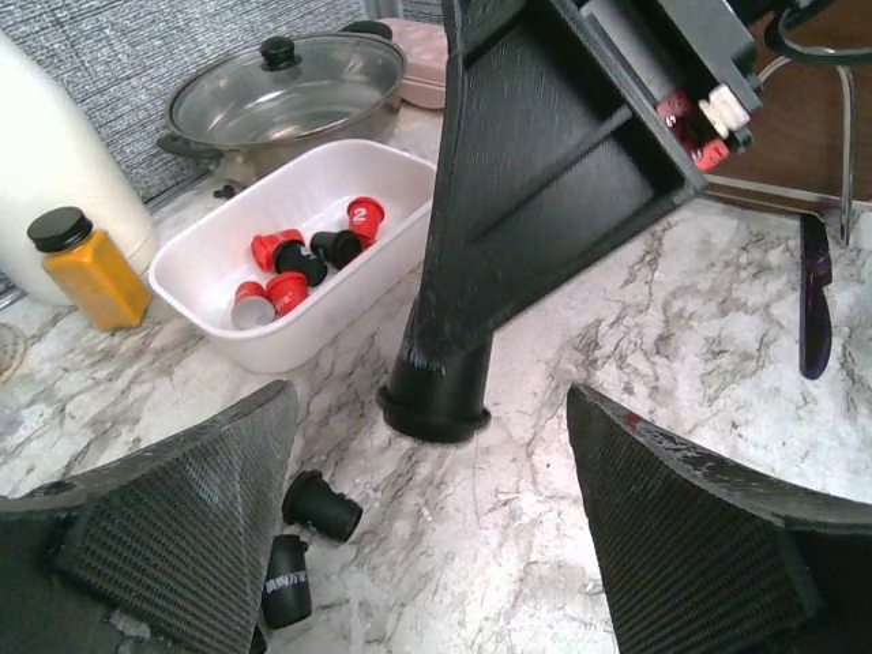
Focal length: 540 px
Is the yellow-capped bottle small enough across to fit a 1 in opening? Write 1 for yes and 0 for no.
0
Say which is more distant from the camera: the yellow-capped bottle or the lidded pot.
The lidded pot.
Estimate how far from the lens the white storage basket is.
18.7 in.
From the white storage basket at (205, 279), how far is the yellow-capped bottle at (89, 266)?
3.5 in.
